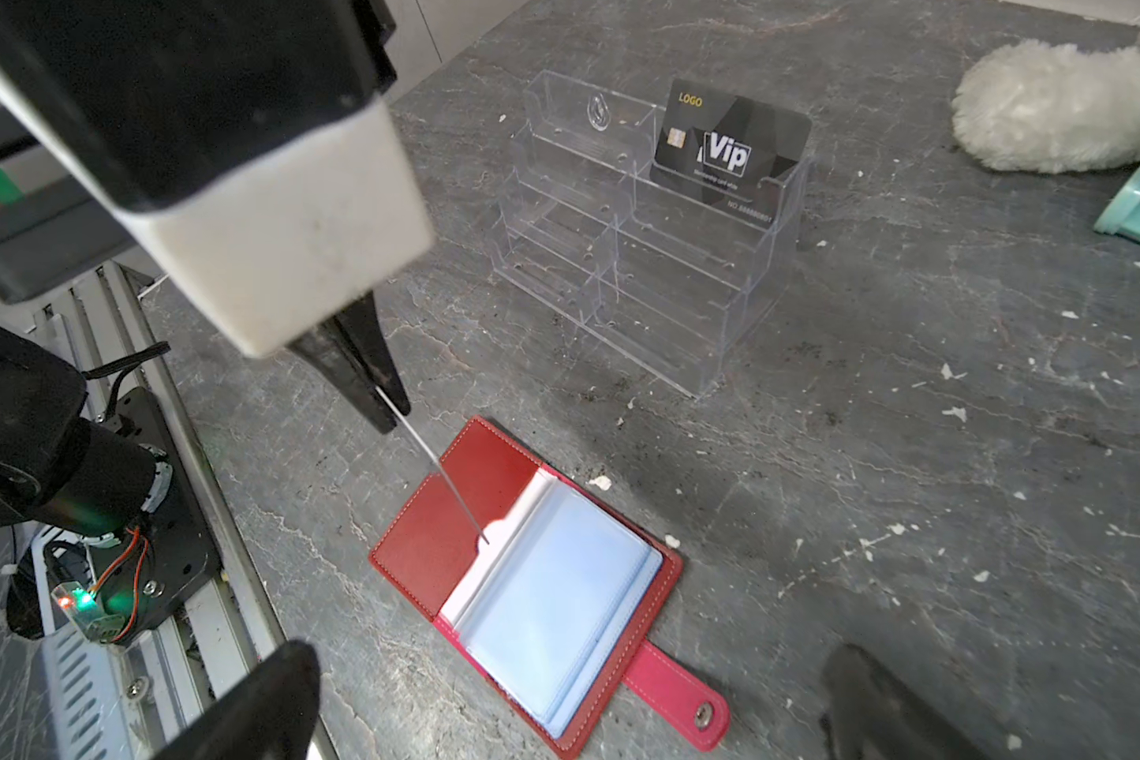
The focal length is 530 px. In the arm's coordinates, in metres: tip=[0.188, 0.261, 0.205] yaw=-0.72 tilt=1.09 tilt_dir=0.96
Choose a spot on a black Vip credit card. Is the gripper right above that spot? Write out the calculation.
Black Vip credit card: pixel (729, 141)
Where the gripper would land: (657, 722)
Error right in the image ≈ 0.075 m
Error up in the image ≈ 0.253 m
Image right, in the arm's axes = (cos(yaw), sin(yaw)) = (cos(-0.72), sin(-0.72)) = (0.752, -0.659)
Image up, in the arm's axes = (-sin(yaw), cos(yaw)) = (0.659, 0.752)
Move = error right × image right + error up × image up = 0.075 × (0.752, -0.659) + 0.253 × (0.659, 0.752) = (0.223, 0.141) m
Goal = tip + move = (0.188, 0.261) + (0.223, 0.141) = (0.411, 0.402) m
Distance to move = √(0.223² + 0.141²) = 0.264 m
Lined up (within 0.02 m)? 0.264 ≥ 0.02, so no
